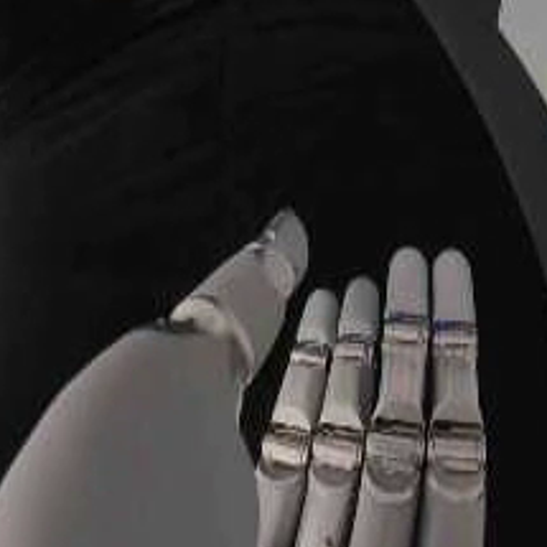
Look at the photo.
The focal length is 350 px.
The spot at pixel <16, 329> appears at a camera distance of 80.3 centimeters.
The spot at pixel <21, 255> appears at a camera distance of 91.8 centimeters.
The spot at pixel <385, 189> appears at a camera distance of 71.5 centimeters.
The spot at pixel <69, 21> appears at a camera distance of 111.9 centimeters.
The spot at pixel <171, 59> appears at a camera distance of 107.8 centimeters.
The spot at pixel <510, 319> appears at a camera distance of 55.9 centimeters.
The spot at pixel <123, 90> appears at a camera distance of 108.9 centimeters.
